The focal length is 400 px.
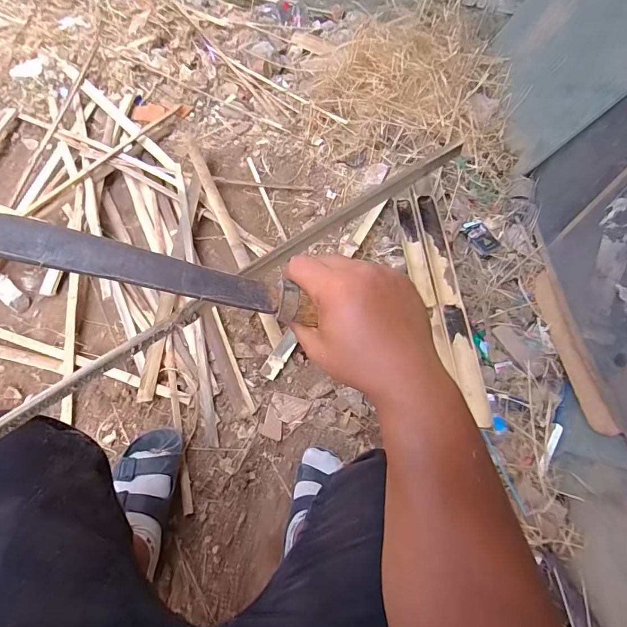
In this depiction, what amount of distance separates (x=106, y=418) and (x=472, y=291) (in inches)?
35.07

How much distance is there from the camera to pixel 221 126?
130.4 centimetres

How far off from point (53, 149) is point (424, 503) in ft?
4.304

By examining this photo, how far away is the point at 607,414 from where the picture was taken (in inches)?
29.31

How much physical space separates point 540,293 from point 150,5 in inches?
65.72

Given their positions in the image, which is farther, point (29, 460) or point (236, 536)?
point (236, 536)

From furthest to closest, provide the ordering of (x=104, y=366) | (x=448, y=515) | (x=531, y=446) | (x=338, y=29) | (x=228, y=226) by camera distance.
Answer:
(x=338, y=29) > (x=228, y=226) > (x=531, y=446) > (x=104, y=366) > (x=448, y=515)

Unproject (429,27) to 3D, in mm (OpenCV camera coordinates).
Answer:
(394, -970, 1366)

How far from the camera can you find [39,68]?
52.65 inches

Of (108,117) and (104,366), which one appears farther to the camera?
(108,117)

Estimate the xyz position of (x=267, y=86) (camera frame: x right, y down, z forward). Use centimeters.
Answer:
(-15.8, -77.4, 137.6)

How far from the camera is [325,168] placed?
4.159 ft

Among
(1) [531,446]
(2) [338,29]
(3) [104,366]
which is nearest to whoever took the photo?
(3) [104,366]

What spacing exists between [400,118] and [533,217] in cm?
52.8

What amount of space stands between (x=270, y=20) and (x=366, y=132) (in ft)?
2.611

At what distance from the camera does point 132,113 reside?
126.8cm

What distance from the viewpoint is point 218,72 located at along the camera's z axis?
137.5 centimetres

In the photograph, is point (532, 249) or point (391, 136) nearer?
point (532, 249)

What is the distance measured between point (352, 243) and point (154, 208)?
1.766 ft

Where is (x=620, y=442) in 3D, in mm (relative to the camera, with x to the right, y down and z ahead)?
(559, 235, 712)

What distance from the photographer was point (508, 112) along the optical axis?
1377 millimetres

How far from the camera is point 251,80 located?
4.537 feet

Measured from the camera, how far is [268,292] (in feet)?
0.997
